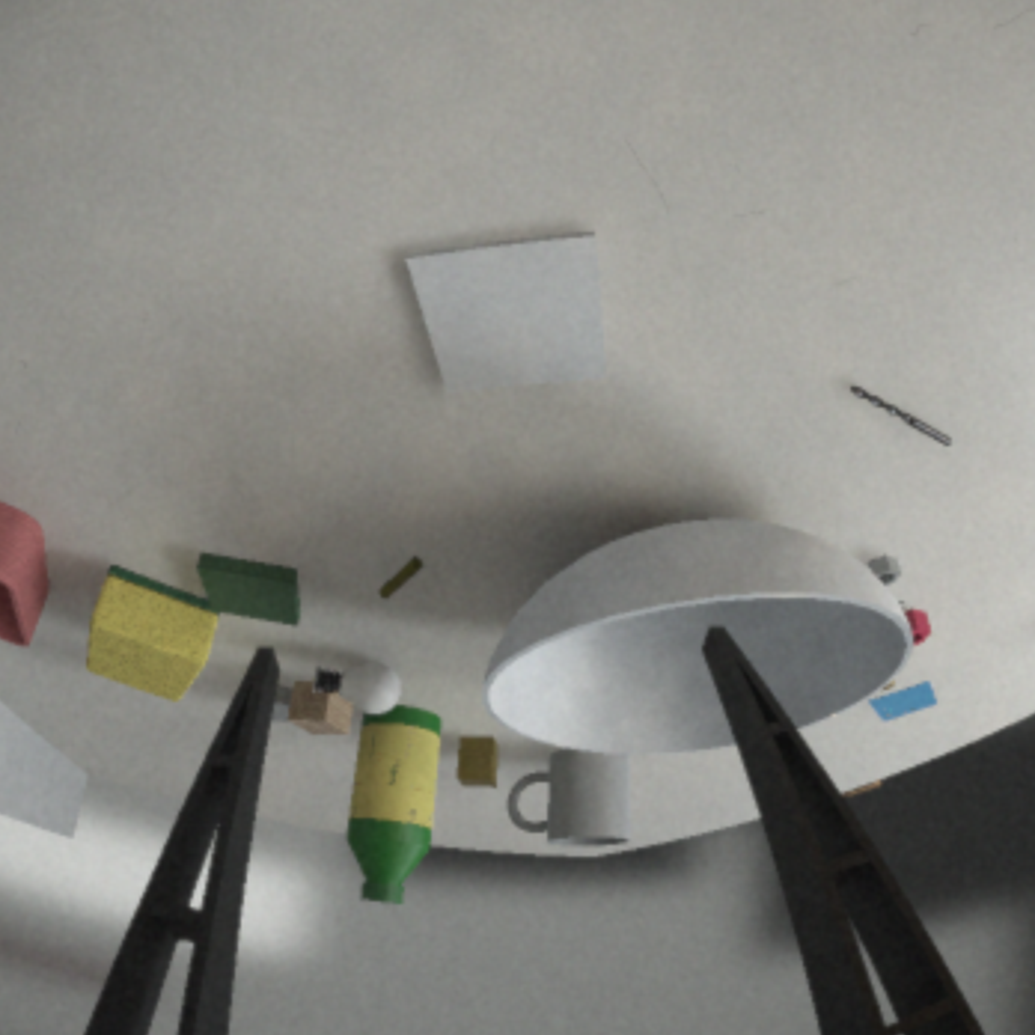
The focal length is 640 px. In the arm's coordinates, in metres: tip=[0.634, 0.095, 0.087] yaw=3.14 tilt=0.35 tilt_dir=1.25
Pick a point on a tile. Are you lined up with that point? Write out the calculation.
Tile: pixel (513, 310)
Where the gripper would land: (507, 342)
Gap right in the image ≈ 0.001 m
Gap up in the image ≈ 0.012 m
Image right, in the arm's axes = (cos(yaw), sin(yaw)) = (cos(3.14), sin(3.14)) = (-1.000, 0.002)
Image up, in the arm's axes = (-sin(yaw), cos(yaw)) = (-0.002, -1.000)
Move = gap right × image right + gap up × image up = 0.001 × (-1.000, 0.002) + 0.012 × (-0.002, -1.000) = (-0.001, -0.012) m
New position = tip + move = (0.634, 0.095) + (-0.001, -0.012) = (0.633, 0.083) m
Distance to move = √((-0.001)² + (-0.012)²) = 0.012 m
Lined up (within 0.02 m)? 0.012 < 0.02, so yes
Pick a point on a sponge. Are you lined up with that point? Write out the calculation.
Sponge: pixel (150, 634)
Where the gripper would land: (507, 342)
Gap right in the image ≈ -0.175 m
Gap up in the image ≈ -0.170 m
Image right, in the arm's axes = (cos(yaw), sin(yaw)) = (cos(3.14), sin(3.14)) = (-1.000, 0.002)
Image up, in the arm's axes = (-sin(yaw), cos(yaw)) = (-0.002, -1.000)
Move = gap right × image right + gap up × image up = -0.175 × (-1.000, 0.002) + (-0.170) × (-0.002, -1.000) = (0.175, 0.170) m
New position = tip + move = (0.634, 0.095) + (0.175, 0.170) = (0.809, 0.265) m
Distance to move = √(0.175² + 0.170²) = 0.244 m
Lined up (within 0.02 m)? 0.244 ≥ 0.02, so no
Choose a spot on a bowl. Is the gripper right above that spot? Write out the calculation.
Bowl: pixel (658, 655)
Where the gripper would land: (507, 342)
Gap right in the image ≈ 0.093 m
Gap up in the image ≈ -0.189 m
Image right, in the arm's axes = (cos(yaw), sin(yaw)) = (cos(3.14), sin(3.14)) = (-1.000, 0.002)
Image up, in the arm's axes = (-sin(yaw), cos(yaw)) = (-0.002, -1.000)
Move = gap right × image right + gap up × image up = 0.093 × (-1.000, 0.002) + (-0.189) × (-0.002, -1.000) = (-0.093, 0.189) m
New position = tip + move = (0.634, 0.095) + (-0.093, 0.189) = (0.541, 0.284) m
Distance to move = √((-0.093)² + 0.189²) = 0.211 m
Lined up (within 0.02 m)? 0.211 ≥ 0.02, so no
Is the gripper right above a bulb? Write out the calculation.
Bulb: pixel (361, 685)
Where the gripper would land: (507, 342)
Gap right in the image ≈ -0.070 m
Gap up in the image ≈ -0.239 m
Image right, in the arm's axes = (cos(yaw), sin(yaw)) = (cos(3.14), sin(3.14)) = (-1.000, 0.002)
Image up, in the arm's axes = (-sin(yaw), cos(yaw)) = (-0.002, -1.000)
Move = gap right × image right + gap up × image up = -0.070 × (-1.000, 0.002) + (-0.239) × (-0.002, -1.000) = (0.070, 0.239) m
New position = tip + move = (0.634, 0.095) + (0.070, 0.239) = (0.704, 0.334) m
Distance to move = √(0.070² + 0.239²) = 0.249 m
Lined up (within 0.02 m)? 0.249 ≥ 0.02, so no
